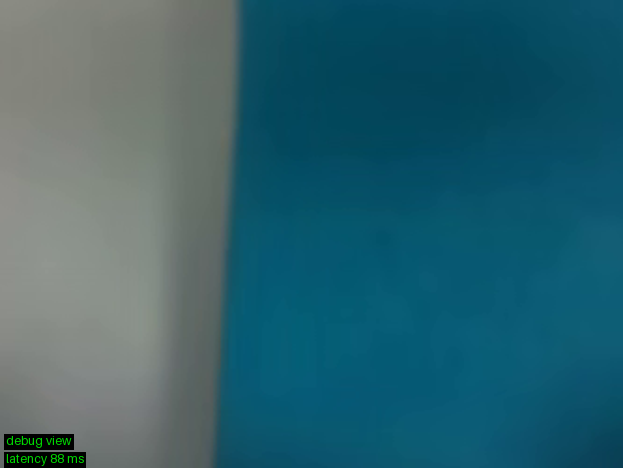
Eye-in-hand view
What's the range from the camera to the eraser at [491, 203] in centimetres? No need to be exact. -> ~12 centimetres
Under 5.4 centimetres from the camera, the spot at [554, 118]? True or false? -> False
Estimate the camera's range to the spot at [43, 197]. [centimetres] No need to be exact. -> ~13 centimetres
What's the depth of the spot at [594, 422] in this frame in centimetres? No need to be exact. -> ~13 centimetres
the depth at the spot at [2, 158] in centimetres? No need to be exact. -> ~13 centimetres
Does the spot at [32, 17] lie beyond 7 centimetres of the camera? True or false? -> True
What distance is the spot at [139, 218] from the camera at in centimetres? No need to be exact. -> ~13 centimetres
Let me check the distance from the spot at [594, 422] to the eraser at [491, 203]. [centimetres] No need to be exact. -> ~3 centimetres
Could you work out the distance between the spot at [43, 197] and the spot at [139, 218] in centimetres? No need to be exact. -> ~1 centimetre
